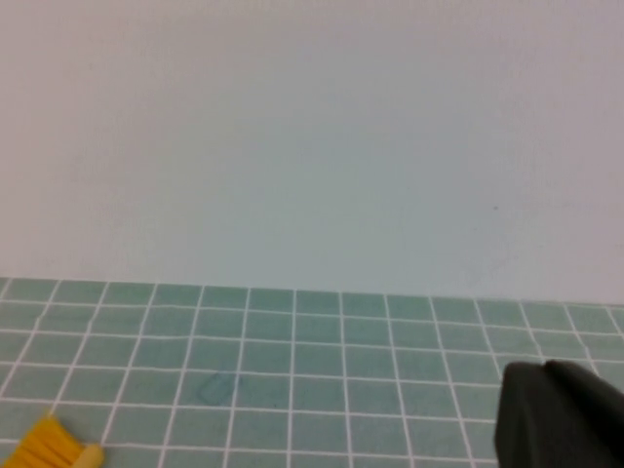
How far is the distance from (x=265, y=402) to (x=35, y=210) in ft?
0.95

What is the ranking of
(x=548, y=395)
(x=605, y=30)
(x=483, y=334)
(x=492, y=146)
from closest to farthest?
(x=548, y=395)
(x=605, y=30)
(x=492, y=146)
(x=483, y=334)

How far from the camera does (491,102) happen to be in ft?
1.64

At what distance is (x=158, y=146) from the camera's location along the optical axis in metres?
0.52

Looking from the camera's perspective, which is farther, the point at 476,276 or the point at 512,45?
the point at 476,276

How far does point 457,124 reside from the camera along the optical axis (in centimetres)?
51.0

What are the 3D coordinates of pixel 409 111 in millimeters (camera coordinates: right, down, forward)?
(84, -115, 503)

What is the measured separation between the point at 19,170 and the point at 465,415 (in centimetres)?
45.0

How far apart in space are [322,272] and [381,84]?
0.679 feet

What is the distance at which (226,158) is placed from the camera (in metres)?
0.53

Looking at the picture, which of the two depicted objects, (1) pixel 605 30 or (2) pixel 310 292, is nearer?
(1) pixel 605 30

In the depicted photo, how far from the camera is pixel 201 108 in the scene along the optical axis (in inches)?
19.75

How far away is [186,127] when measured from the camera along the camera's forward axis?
51.2cm

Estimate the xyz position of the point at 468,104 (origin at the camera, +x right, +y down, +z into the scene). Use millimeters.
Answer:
(133, -119, 499)

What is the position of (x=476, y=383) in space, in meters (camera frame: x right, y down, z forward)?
(0.149, 0.123, 0.534)

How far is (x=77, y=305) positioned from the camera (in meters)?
0.58

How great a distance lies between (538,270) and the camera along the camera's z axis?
0.61 m

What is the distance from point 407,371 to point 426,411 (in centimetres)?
4.6

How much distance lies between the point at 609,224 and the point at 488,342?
163mm

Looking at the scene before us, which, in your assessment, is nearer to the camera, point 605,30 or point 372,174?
point 605,30

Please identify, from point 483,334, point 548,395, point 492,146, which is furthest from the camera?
point 483,334

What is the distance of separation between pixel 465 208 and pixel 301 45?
218 millimetres

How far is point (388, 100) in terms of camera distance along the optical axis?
0.50m
